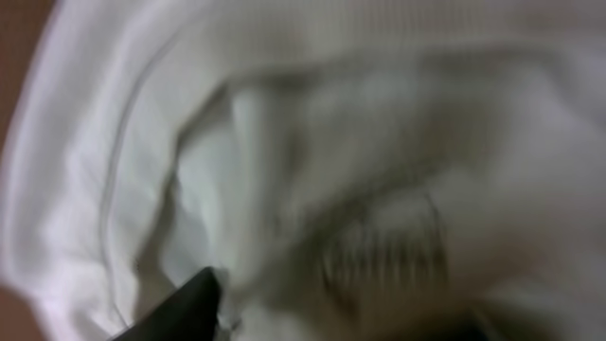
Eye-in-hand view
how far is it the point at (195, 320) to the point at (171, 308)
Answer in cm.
0.8cm

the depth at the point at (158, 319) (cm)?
6.1cm

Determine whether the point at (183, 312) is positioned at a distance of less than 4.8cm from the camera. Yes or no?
no

